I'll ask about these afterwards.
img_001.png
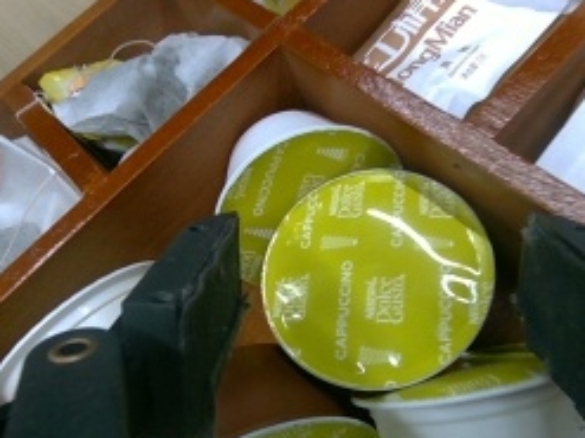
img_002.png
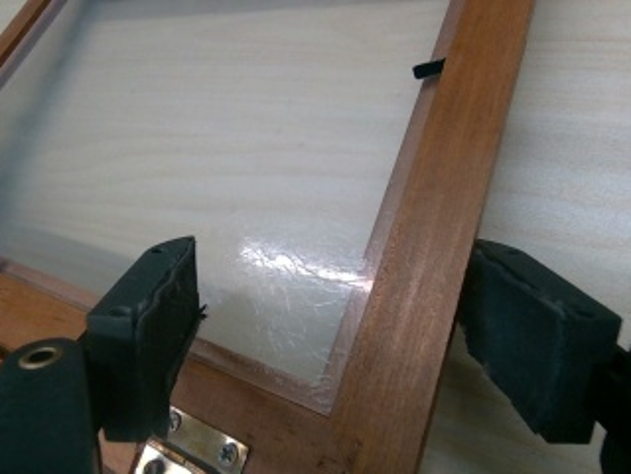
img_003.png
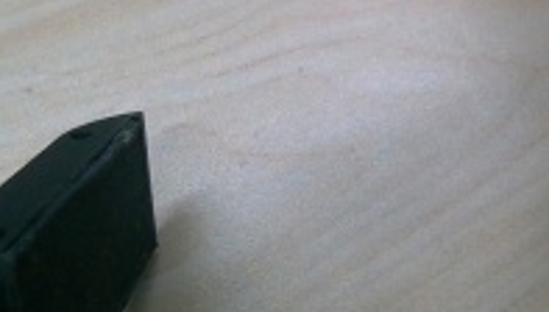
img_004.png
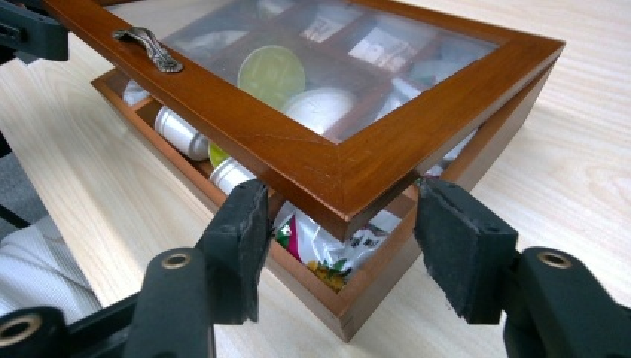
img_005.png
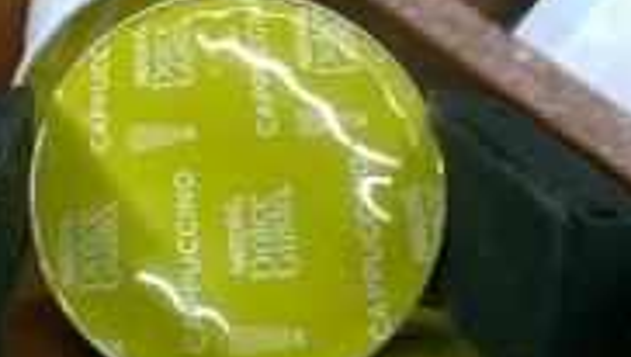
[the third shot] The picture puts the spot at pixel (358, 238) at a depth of 0.101 m.
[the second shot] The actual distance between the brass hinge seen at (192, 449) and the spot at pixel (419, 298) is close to 0.056 m.
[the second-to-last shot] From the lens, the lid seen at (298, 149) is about 0.094 m away.
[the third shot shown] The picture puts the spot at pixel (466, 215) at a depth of 0.100 m.
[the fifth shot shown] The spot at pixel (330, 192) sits 0.084 m from the camera.
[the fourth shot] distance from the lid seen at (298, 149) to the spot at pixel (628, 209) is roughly 0.204 m
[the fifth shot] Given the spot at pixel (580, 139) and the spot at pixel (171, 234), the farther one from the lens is the spot at pixel (580, 139).
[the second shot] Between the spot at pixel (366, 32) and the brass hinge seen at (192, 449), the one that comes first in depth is the brass hinge seen at (192, 449).
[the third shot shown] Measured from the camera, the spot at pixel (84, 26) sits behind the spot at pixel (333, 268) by 0.026 m.
